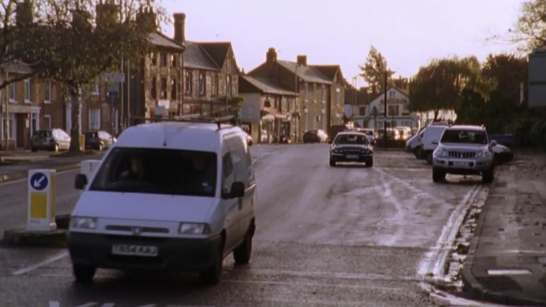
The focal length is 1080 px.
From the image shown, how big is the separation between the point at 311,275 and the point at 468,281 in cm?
216

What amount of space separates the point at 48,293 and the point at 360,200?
54.4ft

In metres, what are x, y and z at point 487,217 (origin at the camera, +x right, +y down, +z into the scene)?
(4.61, 1.37, 23.08)

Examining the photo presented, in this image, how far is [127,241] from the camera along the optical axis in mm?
12359

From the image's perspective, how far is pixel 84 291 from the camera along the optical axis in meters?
12.4

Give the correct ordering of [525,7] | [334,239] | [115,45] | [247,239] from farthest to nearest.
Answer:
1. [525,7]
2. [115,45]
3. [334,239]
4. [247,239]

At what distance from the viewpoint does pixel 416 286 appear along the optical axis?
44.8ft

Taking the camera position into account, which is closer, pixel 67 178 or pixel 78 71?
pixel 67 178

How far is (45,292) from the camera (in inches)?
483

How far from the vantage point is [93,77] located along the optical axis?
4862cm

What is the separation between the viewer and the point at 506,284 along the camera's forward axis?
13.4m

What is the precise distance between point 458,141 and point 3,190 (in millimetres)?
14869

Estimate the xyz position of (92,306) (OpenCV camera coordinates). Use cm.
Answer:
(-190, 161, 1135)

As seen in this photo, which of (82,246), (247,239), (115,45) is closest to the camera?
(82,246)

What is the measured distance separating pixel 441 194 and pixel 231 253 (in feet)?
49.8

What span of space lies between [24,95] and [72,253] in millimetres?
59106

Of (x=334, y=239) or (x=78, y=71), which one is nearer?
(x=334, y=239)

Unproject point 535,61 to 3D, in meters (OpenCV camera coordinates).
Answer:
(3.38, -1.19, 13.84)

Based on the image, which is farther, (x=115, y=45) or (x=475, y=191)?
(x=115, y=45)

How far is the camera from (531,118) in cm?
6607

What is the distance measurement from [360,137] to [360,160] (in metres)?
1.47

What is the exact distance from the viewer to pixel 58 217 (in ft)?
63.7

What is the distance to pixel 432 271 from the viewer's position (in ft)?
50.4
